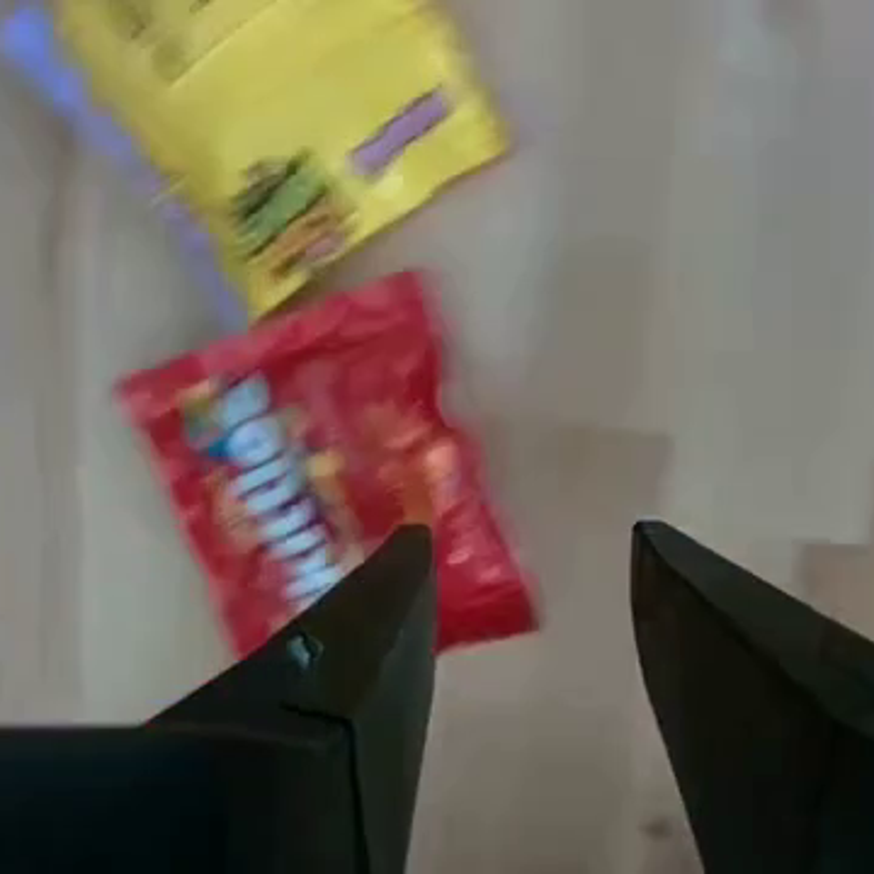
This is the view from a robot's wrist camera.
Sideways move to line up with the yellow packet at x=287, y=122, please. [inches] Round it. Left by 2 inches.
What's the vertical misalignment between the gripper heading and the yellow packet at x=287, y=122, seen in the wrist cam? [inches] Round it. Up by 2 inches.
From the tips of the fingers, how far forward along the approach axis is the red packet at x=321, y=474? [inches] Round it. 2 inches.
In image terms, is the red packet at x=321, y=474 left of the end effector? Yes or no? Yes.
